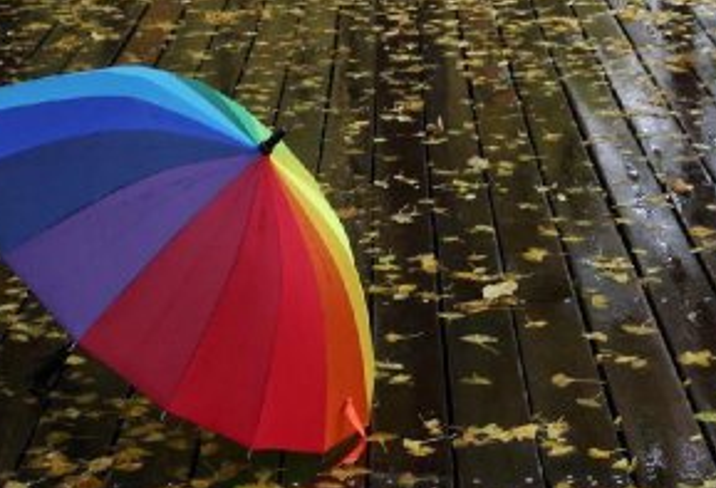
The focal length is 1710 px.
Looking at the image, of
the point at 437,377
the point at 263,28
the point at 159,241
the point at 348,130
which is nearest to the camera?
the point at 159,241

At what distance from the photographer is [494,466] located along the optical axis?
13.2 ft

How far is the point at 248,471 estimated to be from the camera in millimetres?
4009

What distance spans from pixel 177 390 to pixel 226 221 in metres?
0.39

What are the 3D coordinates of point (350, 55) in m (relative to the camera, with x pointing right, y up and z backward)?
(-0.03, 0.89, -8.07)

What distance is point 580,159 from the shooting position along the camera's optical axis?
21.0ft

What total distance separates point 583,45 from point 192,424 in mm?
4479

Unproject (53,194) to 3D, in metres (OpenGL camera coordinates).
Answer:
(-0.69, 0.11, -3.90)

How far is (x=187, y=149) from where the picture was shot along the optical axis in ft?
12.7

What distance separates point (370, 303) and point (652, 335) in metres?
0.84

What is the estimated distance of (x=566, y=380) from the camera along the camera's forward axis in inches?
176

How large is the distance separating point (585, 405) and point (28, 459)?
4.55 feet

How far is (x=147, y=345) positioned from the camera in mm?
3763

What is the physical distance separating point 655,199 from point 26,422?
2.57 metres

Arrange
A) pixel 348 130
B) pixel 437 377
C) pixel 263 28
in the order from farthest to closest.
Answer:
pixel 263 28 > pixel 348 130 > pixel 437 377

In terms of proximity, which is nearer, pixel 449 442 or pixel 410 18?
pixel 449 442

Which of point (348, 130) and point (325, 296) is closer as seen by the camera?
point (325, 296)

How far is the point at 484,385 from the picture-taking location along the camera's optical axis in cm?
446

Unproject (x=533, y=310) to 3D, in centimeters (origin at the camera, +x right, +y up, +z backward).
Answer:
(51, -19, -496)

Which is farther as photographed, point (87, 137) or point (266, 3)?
point (266, 3)

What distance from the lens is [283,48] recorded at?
8202mm

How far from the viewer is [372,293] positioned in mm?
5124

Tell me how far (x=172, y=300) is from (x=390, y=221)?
6.79 ft
